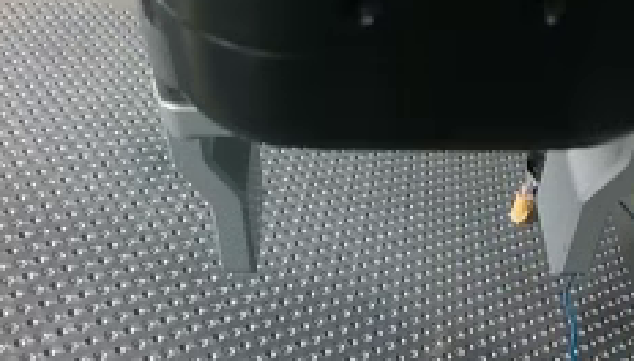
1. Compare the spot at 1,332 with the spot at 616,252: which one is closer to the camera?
Going with the spot at 1,332.
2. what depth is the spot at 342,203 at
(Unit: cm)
That's 79.8 cm.
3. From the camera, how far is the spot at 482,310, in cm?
Maybe 72.8 cm.
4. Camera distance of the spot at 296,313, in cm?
The spot at 296,313 sits about 65.1 cm away.
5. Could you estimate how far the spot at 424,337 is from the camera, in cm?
Around 67.3 cm.
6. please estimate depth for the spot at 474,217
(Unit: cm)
85.5 cm or so.
